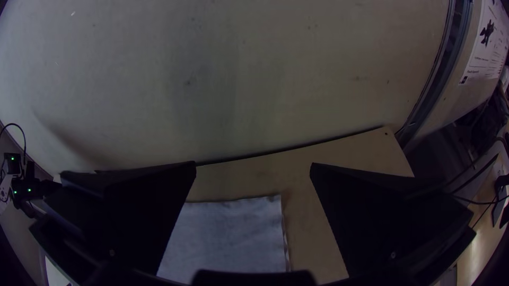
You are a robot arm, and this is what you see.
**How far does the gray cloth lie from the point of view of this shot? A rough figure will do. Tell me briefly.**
Maybe 26 centimetres.

